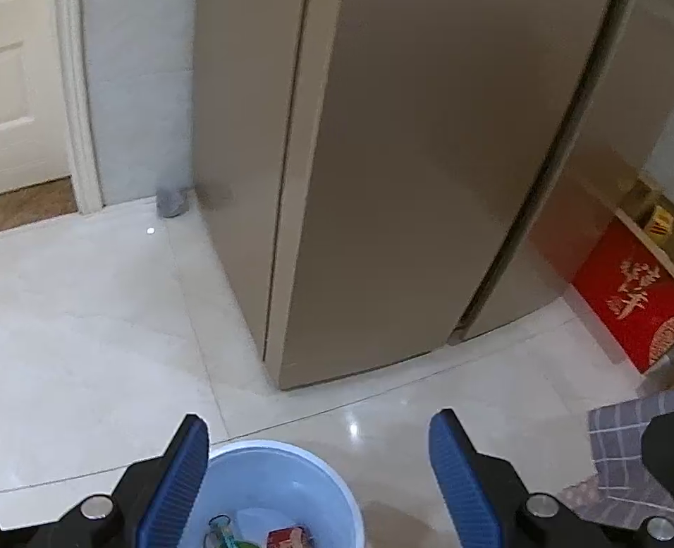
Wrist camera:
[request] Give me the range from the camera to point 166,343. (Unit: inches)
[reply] 35.1 inches
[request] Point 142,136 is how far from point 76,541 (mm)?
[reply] 1231 millimeters
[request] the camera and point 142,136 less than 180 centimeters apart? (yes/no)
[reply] Yes
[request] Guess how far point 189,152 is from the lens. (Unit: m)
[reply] 1.197 meters
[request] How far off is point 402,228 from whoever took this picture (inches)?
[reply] 24.6 inches
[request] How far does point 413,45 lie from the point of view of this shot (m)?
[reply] 0.412 meters
